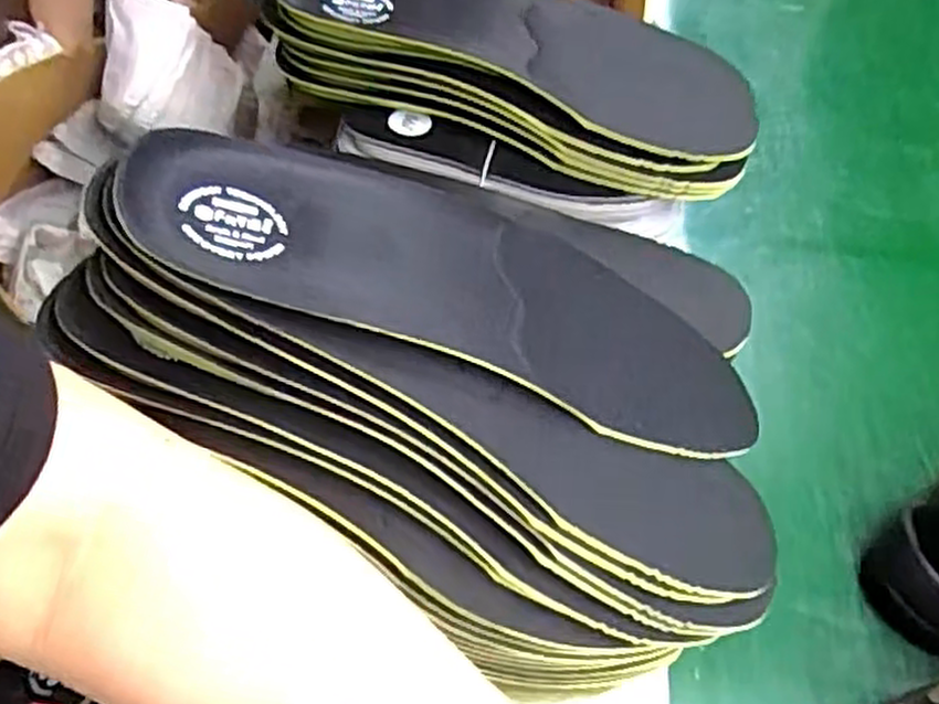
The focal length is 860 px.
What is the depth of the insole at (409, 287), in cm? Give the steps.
Edge pixels: (114, 178), (745, 392)
True span ~ 30.0 cm
Span in pixels = sqrt((745 - 114)**2 + (392 - 178)**2) = 666 px
Distance = focal length * true span / span in pixels = 860 * 30.0 / 666 = 38.7 cm
